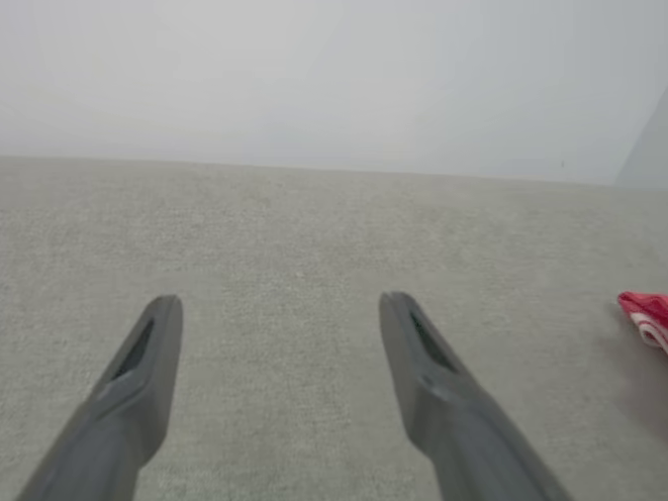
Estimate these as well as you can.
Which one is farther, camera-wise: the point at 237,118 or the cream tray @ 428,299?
Cream tray not found.

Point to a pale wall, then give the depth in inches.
144,14, 18.0 inches

